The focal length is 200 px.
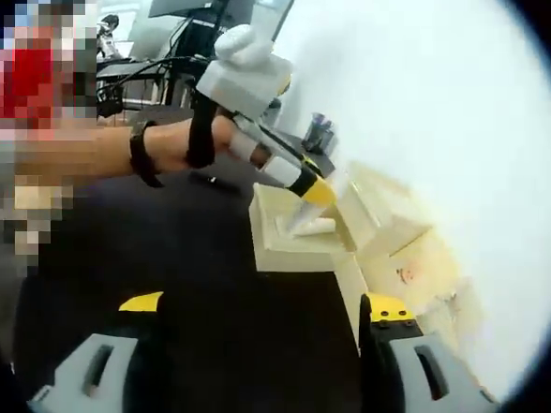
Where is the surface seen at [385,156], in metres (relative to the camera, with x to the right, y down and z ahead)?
(0.303, -0.135, 0.473)

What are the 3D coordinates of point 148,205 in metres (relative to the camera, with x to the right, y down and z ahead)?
(-0.195, -0.001, 0.262)

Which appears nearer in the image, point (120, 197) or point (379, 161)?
point (120, 197)

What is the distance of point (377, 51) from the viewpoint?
0.468m

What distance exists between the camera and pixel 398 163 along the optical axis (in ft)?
1.411

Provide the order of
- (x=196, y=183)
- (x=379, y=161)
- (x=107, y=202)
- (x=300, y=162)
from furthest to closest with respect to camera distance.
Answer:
(x=379, y=161), (x=196, y=183), (x=107, y=202), (x=300, y=162)

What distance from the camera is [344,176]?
1.091ft

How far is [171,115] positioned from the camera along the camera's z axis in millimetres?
510

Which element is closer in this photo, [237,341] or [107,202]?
[237,341]

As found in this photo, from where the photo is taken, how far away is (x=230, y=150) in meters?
0.159

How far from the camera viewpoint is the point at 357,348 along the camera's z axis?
0.714 feet

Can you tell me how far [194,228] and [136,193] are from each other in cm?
12.1

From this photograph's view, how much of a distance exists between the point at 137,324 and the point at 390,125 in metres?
0.618

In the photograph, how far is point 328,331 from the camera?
9.07 inches

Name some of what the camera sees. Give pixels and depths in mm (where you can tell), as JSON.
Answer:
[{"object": "open drawer", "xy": [292, 248]}, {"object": "black tabletop", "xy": [203, 337], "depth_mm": 170}, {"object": "cabinet", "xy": [409, 248], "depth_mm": 293}]

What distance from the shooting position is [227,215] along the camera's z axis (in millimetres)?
317

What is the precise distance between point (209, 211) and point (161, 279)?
140mm

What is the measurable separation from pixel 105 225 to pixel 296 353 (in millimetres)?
306
